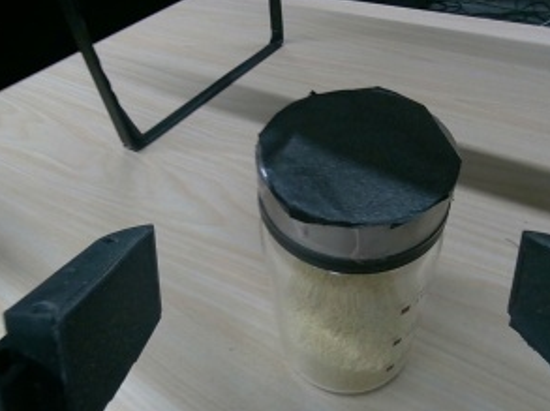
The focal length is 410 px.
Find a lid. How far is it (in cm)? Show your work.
Location: (359, 160)
Edges: (259, 180), (455, 180)
Span in the image = 455 − 259 = 196 px
True span ≈ 4.8 cm
Depth = focal length × true span / span in the image = 410 × 4.8 / 196 = 10.0 cm
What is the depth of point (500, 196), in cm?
24.2
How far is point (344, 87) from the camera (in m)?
0.343
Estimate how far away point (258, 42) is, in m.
0.415
